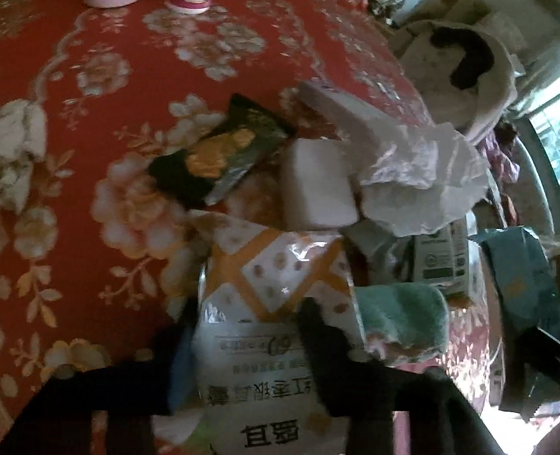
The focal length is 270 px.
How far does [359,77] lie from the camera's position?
0.315 m

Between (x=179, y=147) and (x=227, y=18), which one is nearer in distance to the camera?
(x=179, y=147)

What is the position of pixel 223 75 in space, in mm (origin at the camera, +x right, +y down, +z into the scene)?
(-44, -126, 197)

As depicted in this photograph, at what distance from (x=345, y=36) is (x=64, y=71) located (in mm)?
415

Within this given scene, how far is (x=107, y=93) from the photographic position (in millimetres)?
142

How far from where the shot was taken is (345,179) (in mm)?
173

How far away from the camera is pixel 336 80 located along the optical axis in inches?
11.01

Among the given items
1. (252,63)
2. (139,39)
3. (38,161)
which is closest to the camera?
(38,161)

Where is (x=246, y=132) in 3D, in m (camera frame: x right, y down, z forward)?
(-0.018, -0.055, 0.149)

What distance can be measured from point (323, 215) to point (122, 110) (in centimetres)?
14.4

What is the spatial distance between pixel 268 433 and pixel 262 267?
2.69 inches

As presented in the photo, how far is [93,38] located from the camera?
0.490 ft

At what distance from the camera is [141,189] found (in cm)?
13.6

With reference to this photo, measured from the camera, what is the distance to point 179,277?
13.2 cm

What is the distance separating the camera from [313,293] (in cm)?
12.0

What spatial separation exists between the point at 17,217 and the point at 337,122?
0.746 feet

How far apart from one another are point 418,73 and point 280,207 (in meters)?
0.994

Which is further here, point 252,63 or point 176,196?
point 252,63

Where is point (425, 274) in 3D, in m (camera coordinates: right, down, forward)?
(0.105, 0.032, 0.172)

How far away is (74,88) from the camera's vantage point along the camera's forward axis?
0.131 metres

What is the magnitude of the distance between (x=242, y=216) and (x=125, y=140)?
0.087 metres

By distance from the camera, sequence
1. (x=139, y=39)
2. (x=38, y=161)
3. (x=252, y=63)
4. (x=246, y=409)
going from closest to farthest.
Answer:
(x=246, y=409) → (x=38, y=161) → (x=139, y=39) → (x=252, y=63)

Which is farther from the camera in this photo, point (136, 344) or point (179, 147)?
point (179, 147)
